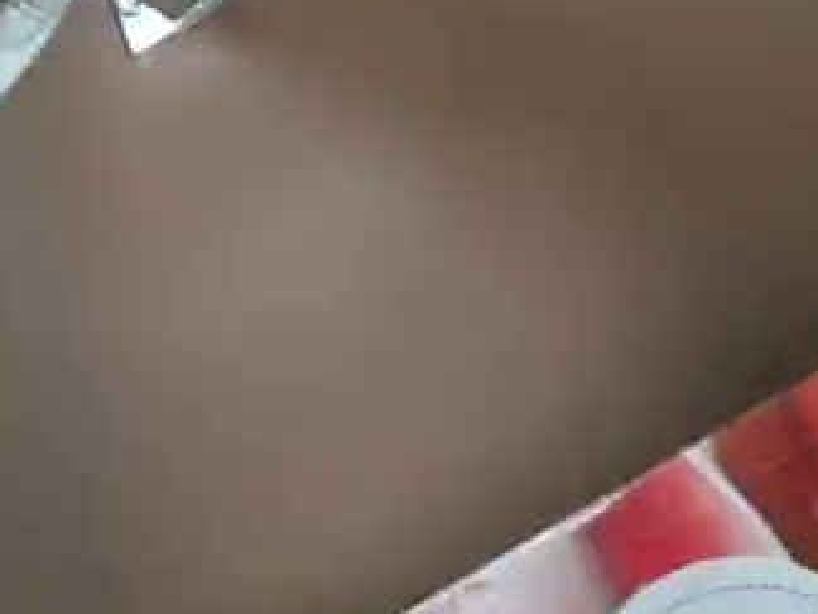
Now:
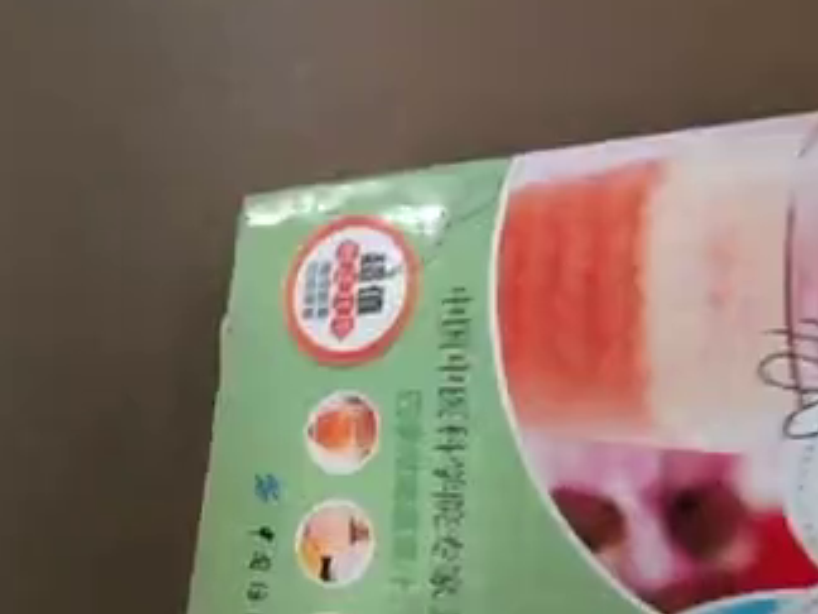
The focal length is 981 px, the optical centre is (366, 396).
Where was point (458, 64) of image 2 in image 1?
[271, 424]
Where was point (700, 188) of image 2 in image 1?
out of view
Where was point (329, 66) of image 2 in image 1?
[162, 429]
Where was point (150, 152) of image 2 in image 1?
[23, 520]
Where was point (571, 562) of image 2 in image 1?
out of view
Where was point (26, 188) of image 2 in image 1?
out of view
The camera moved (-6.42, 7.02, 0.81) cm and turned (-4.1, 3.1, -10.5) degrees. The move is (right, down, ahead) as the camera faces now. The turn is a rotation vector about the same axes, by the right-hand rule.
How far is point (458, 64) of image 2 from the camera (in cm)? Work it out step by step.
In image 1: (271, 424)
Lens distortion: small
Corrected for the turn = (271, 424) rotated by (4.1, -3.1, 10.5) degrees = (220, 331)
Parallax in y = 331 - 64 = 267 px
Pixels from centre = 331 - 396 = -65 px
Depth = (focal length * move down - pixels from centre * move ahead) / parallax = (981 * 7.02 - (-65) * 0.81) / 267 = (6886.62 - (-52.65)) / 267 = 6939.27 / 267 = 26.0 cm
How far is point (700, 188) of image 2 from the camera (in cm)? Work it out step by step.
In image 1: out of view, so can't triangulate
Depth ≈ 17.4 cm
